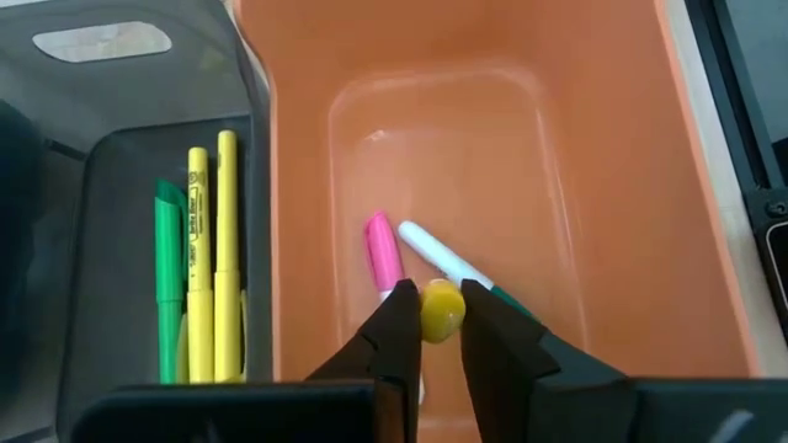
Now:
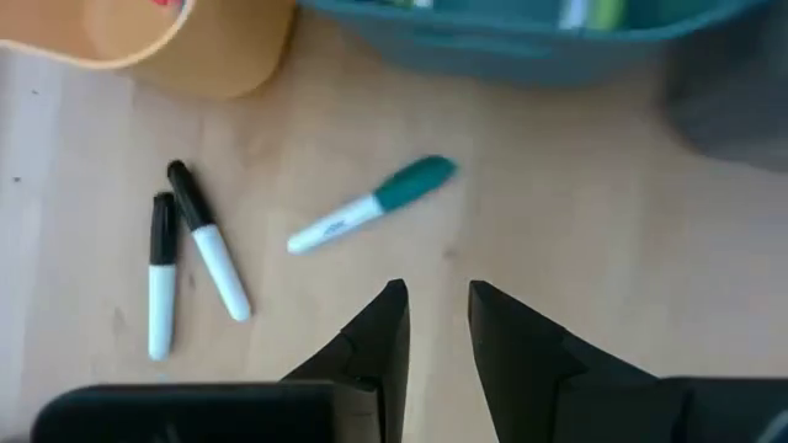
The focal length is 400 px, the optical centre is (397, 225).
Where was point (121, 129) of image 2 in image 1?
out of view
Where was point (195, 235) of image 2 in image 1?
out of view
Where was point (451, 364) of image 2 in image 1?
out of view
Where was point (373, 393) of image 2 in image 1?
on the gripper
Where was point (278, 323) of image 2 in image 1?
out of view
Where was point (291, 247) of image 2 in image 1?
out of view
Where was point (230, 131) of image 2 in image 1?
out of view
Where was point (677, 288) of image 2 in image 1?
out of view
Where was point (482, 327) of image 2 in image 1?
on the gripper
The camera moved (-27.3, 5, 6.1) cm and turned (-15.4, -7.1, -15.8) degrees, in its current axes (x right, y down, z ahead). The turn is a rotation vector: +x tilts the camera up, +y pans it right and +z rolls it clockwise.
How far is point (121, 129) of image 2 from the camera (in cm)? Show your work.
In image 1: out of view, so can't triangulate
Depth ≈ 21.7 cm
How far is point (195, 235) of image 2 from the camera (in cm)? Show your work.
In image 1: out of view, so can't triangulate
Depth ≈ 20.1 cm
